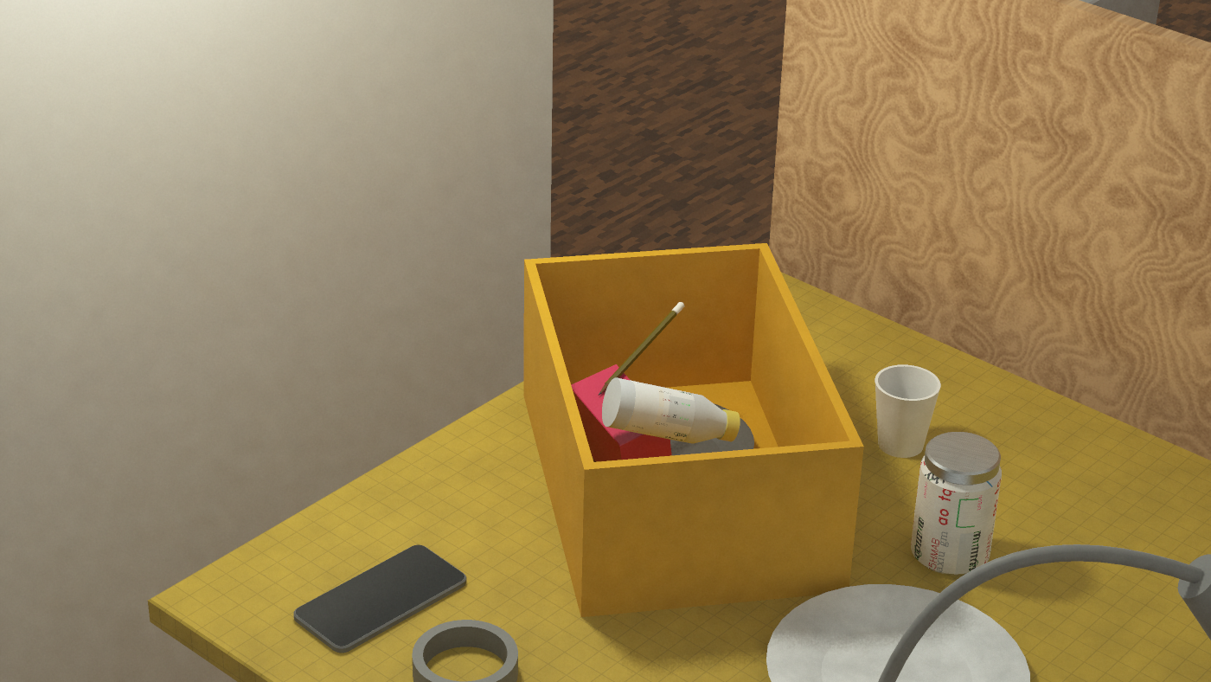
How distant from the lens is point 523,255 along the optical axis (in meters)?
2.870

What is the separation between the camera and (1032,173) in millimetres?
2416

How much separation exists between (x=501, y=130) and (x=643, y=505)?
84.8cm

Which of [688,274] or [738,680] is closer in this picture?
[738,680]

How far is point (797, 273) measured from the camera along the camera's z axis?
271.4 cm

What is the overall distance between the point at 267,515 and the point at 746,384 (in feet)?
2.101

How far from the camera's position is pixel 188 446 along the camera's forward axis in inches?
99.12

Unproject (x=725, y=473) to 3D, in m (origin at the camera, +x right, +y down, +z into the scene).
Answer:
(0.109, 0.121, 2.012)

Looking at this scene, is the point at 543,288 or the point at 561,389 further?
the point at 543,288

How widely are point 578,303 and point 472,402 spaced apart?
608mm

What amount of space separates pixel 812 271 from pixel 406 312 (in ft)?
1.651

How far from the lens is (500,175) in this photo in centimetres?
277.0

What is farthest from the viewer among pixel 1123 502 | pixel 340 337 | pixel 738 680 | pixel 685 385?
pixel 340 337

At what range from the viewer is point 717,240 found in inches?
165.21

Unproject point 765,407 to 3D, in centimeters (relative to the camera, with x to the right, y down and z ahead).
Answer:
(17.1, 7.1, 235.5)

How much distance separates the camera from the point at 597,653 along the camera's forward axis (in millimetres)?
2030

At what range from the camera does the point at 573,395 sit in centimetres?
208.3
